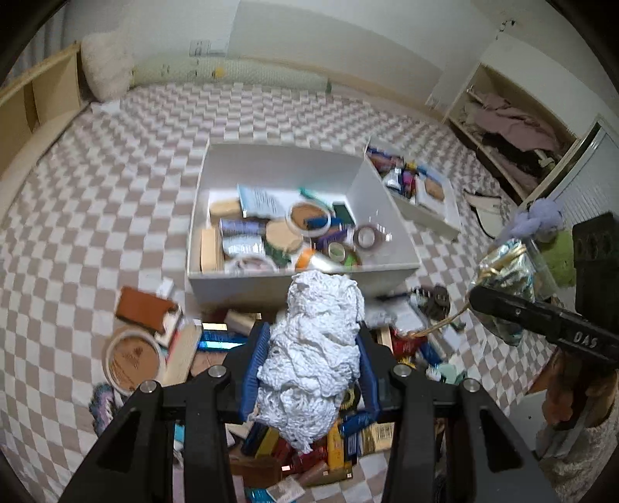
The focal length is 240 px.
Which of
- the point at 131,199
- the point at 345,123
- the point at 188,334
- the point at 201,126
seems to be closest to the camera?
the point at 188,334

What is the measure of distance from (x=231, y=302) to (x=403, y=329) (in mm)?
242

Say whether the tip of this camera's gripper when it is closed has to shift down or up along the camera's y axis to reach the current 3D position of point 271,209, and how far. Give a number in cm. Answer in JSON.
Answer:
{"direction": "up", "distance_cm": 12.1}

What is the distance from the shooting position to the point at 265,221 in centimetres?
38.0

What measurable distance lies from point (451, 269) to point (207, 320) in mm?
497

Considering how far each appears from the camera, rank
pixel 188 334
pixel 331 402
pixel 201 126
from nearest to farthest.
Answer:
pixel 331 402 < pixel 188 334 < pixel 201 126

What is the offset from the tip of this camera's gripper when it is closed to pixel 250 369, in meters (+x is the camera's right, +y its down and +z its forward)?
(-0.021, 0.005, -0.051)

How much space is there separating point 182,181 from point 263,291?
1.017 feet

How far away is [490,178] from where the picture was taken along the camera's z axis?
2.685 feet

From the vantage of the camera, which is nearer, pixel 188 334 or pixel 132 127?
pixel 188 334

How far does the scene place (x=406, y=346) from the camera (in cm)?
31.0

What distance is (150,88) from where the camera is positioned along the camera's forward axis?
0.569m

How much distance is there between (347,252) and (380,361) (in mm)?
303

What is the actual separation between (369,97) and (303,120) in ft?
1.837

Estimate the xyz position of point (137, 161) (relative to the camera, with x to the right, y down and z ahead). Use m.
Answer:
(-0.374, -0.221, 0.390)

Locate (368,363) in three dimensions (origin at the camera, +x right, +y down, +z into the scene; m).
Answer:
(0.024, 0.039, 0.083)

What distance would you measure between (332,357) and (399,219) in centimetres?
29.1

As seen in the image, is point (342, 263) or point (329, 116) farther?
point (329, 116)

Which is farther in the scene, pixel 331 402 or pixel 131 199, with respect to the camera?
pixel 131 199

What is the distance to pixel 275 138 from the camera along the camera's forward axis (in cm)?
54.7

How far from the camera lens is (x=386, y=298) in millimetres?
360

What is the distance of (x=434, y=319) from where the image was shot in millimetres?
363

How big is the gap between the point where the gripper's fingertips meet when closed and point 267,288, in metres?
0.130

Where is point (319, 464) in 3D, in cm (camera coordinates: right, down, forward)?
(1.6, 24.4, 20.6)

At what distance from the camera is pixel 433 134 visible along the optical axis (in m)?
0.899

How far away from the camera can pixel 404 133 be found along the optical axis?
0.799m

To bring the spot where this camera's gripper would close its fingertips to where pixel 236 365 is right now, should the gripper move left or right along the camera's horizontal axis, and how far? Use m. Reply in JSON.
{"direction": "left", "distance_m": 0.026}
